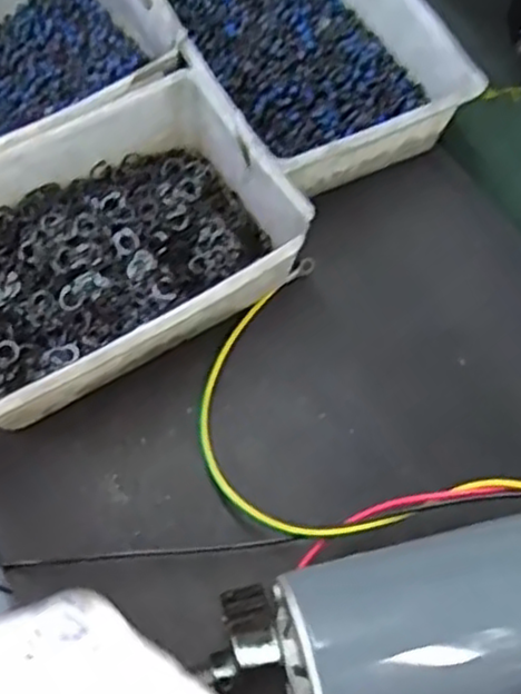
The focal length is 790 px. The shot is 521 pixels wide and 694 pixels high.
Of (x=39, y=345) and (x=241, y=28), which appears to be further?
(x=241, y=28)

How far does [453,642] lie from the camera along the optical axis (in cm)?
30.9

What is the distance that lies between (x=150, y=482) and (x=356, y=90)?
28.6 cm

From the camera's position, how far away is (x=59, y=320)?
1.407ft

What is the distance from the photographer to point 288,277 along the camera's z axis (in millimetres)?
456

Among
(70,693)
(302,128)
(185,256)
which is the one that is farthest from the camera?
(302,128)

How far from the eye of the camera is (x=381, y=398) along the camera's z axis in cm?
42.4

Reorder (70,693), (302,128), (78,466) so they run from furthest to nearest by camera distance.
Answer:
(302,128) → (78,466) → (70,693)

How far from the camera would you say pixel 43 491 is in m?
0.394

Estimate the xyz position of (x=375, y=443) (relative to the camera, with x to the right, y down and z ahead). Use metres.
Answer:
(0.061, 0.051, 0.416)

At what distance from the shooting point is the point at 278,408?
1.376ft

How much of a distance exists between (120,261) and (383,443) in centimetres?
17.4

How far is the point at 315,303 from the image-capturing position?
44.6 cm

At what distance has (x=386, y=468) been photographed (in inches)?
16.17

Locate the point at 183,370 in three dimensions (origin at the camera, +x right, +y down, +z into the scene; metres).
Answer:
(-0.042, 0.013, 0.426)

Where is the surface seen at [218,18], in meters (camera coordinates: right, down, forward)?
(-0.028, -0.220, 0.555)

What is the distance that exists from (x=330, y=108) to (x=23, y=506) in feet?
1.018

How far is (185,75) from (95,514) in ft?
0.838

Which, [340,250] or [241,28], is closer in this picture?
[340,250]

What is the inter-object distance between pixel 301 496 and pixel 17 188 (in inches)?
9.21

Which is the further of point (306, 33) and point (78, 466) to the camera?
point (306, 33)

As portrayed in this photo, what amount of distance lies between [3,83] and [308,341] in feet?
0.870

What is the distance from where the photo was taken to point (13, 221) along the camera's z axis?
1.465 ft
